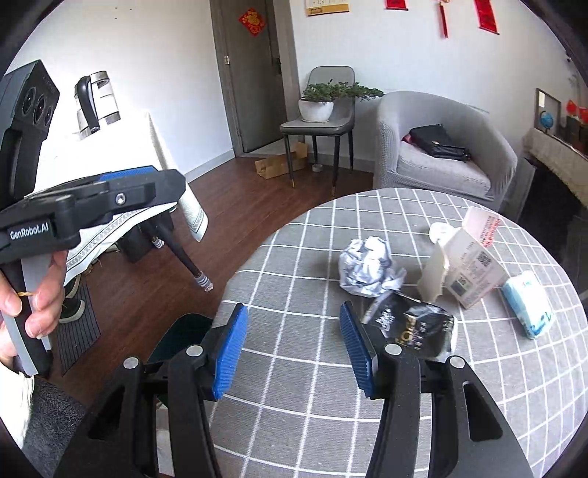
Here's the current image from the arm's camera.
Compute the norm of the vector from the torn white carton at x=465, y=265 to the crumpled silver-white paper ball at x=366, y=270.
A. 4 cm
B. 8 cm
B. 8 cm
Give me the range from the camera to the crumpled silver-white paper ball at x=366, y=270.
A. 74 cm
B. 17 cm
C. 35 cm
B. 17 cm
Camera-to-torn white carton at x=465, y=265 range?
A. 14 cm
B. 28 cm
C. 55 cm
A. 14 cm
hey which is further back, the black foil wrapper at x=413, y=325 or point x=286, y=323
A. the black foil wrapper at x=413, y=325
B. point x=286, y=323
B. point x=286, y=323
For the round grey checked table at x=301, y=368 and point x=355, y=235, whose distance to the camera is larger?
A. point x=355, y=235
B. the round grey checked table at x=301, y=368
A. point x=355, y=235
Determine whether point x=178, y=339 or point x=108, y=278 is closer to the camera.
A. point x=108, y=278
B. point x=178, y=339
B. point x=178, y=339
